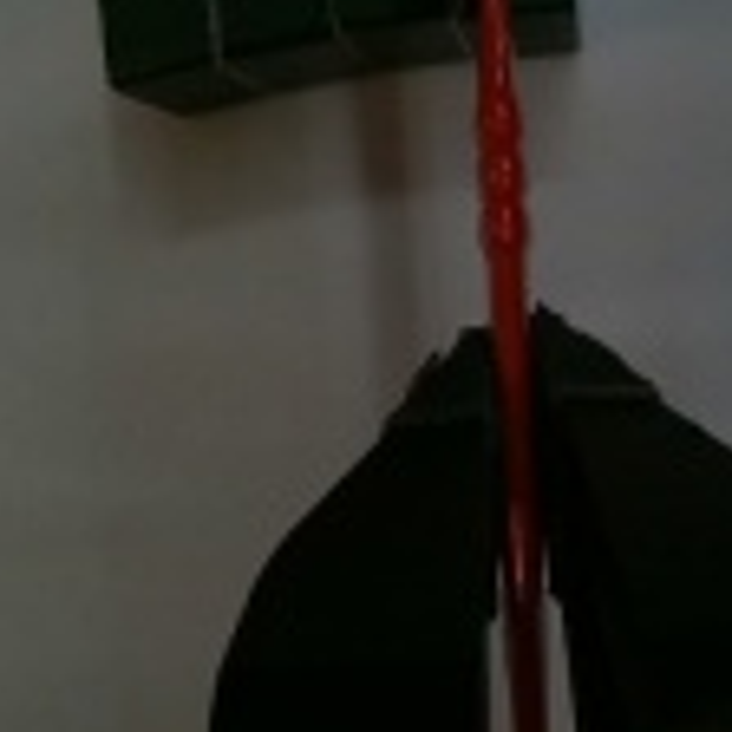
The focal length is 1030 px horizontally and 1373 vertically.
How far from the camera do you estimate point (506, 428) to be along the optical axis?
12.0 cm

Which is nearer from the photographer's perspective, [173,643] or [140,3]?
[140,3]

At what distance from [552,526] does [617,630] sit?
2.7 centimetres

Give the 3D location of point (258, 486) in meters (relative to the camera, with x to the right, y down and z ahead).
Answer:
(-0.022, 0.019, 0.222)

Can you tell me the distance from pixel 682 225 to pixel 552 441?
10.6 cm

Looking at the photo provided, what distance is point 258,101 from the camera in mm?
218

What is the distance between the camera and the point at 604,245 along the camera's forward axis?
20.5 centimetres

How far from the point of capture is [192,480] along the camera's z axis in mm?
225

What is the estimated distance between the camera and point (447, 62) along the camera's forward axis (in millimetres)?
208

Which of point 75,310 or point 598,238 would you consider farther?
point 75,310

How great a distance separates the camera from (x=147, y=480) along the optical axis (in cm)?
22.7

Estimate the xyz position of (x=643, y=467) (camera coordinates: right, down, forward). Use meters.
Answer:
(0.027, 0.007, 0.098)

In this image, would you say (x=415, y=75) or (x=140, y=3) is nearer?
(x=140, y=3)

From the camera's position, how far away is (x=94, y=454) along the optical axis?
229 mm

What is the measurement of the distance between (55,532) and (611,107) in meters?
0.137

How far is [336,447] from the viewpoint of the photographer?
218 mm

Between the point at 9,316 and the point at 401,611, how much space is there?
0.557 ft

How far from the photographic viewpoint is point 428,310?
21.3 centimetres

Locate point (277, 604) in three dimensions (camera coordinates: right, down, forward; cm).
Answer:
(-0.7, 1.5, 8.6)

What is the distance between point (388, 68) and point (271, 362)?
53mm

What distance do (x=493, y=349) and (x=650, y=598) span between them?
4.9 centimetres
